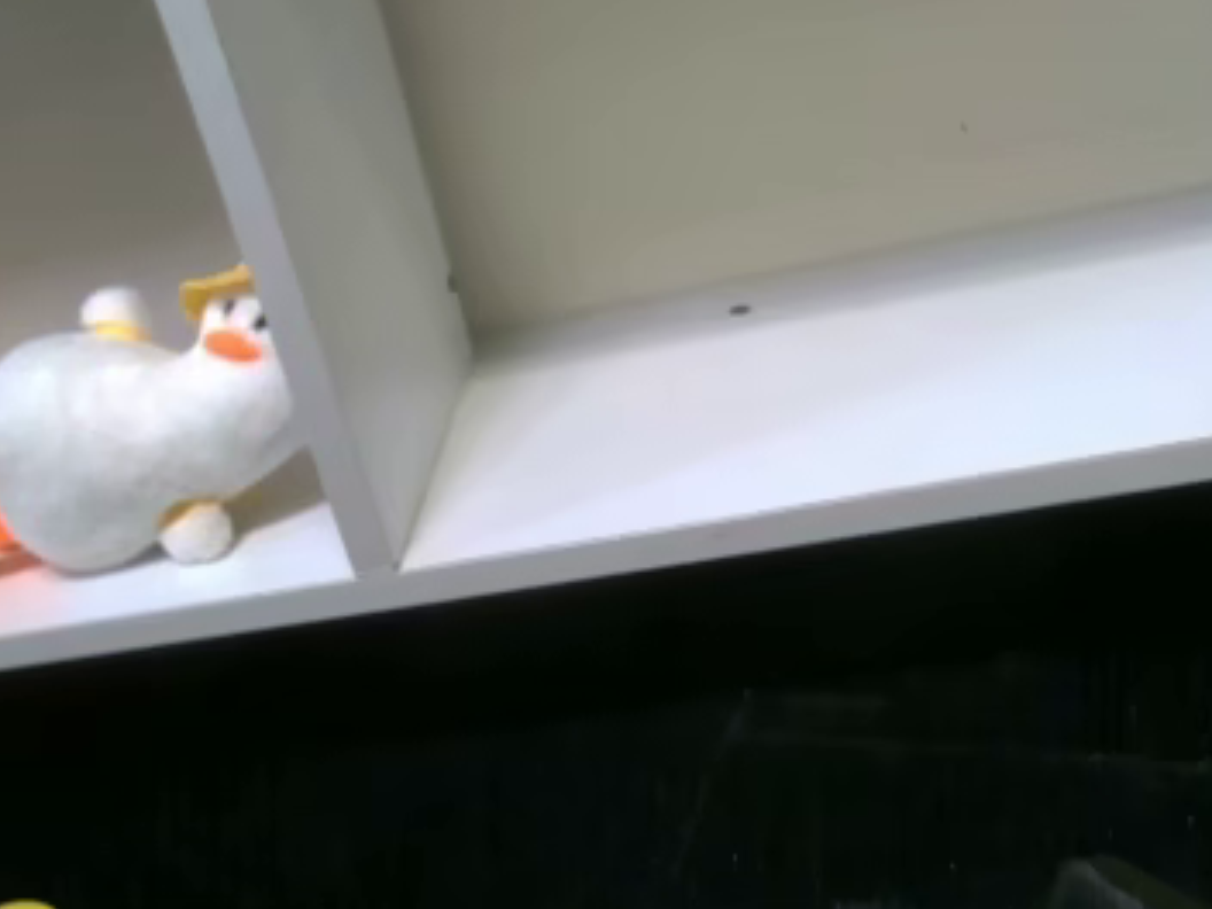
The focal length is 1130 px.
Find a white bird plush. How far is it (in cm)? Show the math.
Location: (129, 432)
Edges: (49, 338), (90, 569)
Span in pixels = sqrt((90 - 49)**2 + (569 - 338)**2) = 235 px
True span ~ 7.4 cm
Distance from the camera = focal length * true span / span in pixels = 1130 * 7.4 / 235 = 35.6 cm
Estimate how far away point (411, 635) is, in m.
0.45
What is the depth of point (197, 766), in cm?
40.9
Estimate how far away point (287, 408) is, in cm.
34.1
